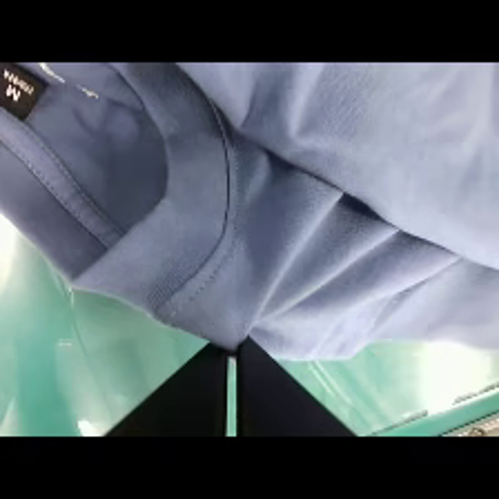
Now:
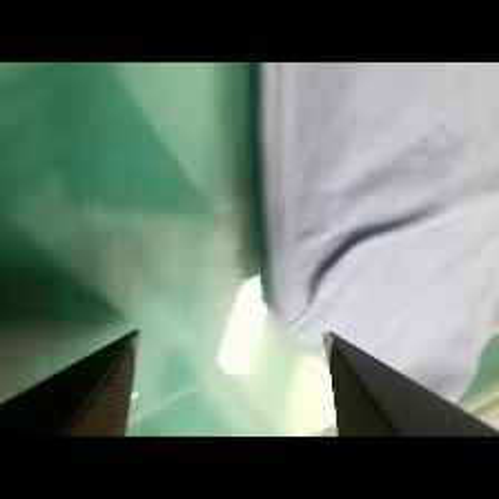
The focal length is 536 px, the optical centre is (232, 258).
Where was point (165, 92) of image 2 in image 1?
out of view
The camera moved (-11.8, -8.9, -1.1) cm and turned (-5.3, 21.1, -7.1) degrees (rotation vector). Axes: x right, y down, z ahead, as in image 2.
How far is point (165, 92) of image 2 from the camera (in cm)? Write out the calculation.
Match in image 1: out of view, so can't triangulate
Estimated depth ≈ 13.8 cm
